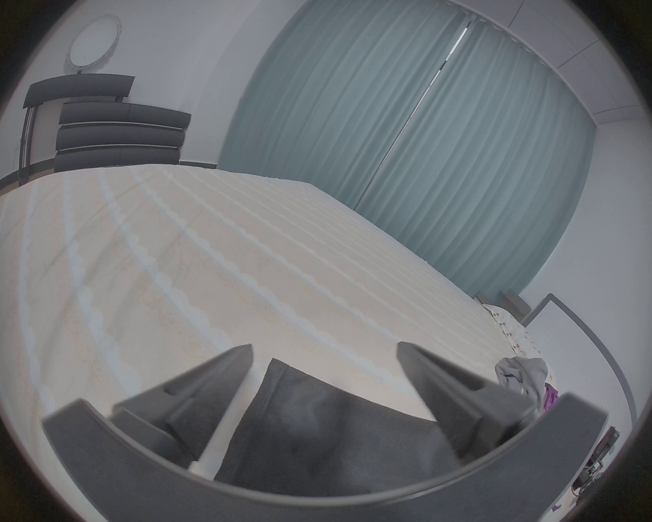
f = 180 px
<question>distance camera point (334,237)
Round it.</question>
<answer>About 48 centimeters</answer>
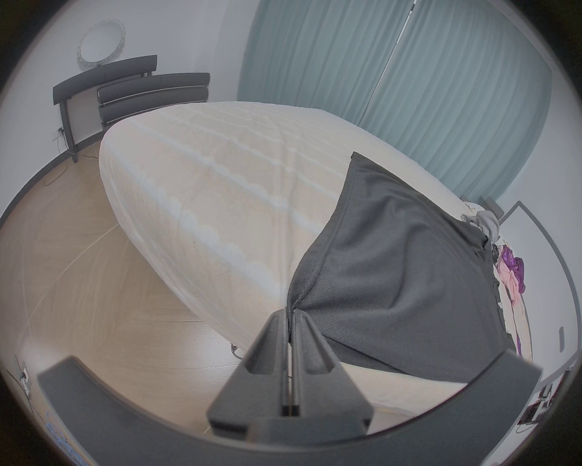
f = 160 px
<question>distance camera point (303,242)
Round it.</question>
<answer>About 15 centimeters</answer>
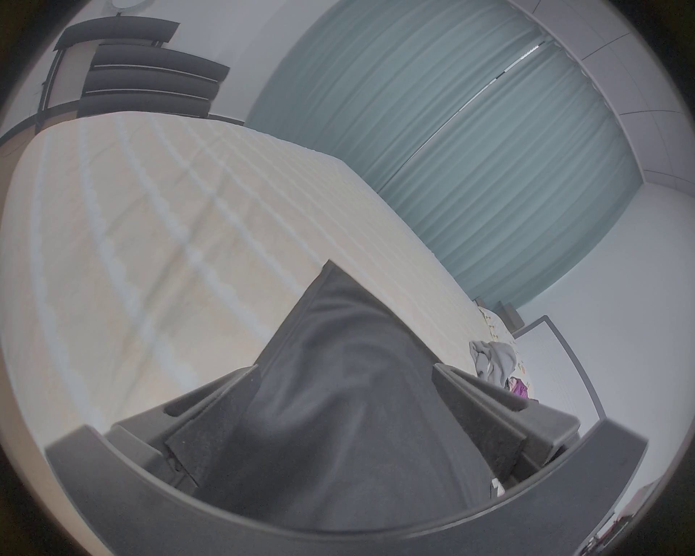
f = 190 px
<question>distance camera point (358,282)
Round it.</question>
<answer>About 33 centimeters</answer>
